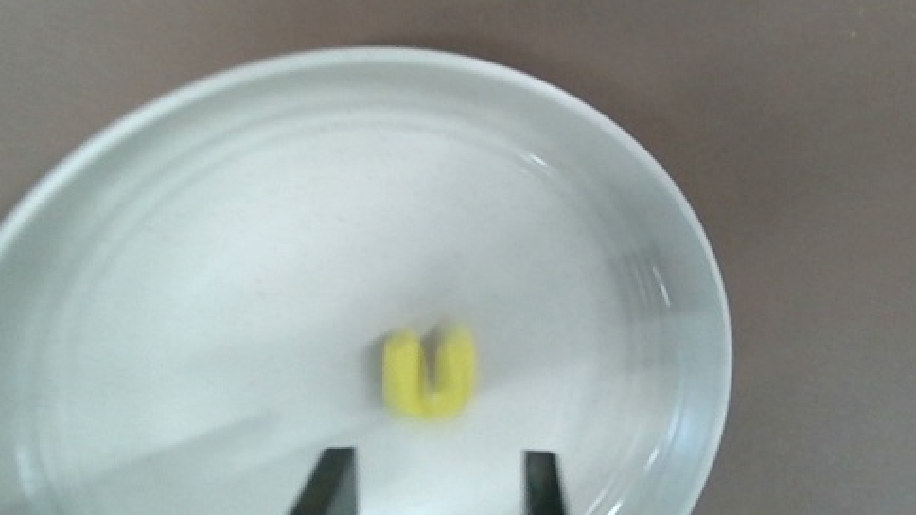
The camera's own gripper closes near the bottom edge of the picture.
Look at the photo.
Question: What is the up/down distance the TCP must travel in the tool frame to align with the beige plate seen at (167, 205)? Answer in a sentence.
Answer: Viewed through the wrist-mounted camera, the beige plate seen at (167, 205) is displaced vertically from the gripper's boresight by 64 millimeters up.

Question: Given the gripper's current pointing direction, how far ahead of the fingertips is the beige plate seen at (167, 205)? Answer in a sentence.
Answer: Ignoring sideways offset, the beige plate seen at (167, 205) is ahead of the fingertips along the tool axis by 14 millimeters.

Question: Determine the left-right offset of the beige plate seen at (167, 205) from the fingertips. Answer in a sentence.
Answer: Measured left/right from the fingertips, the beige plate seen at (167, 205) sits 64 millimeters to the left.

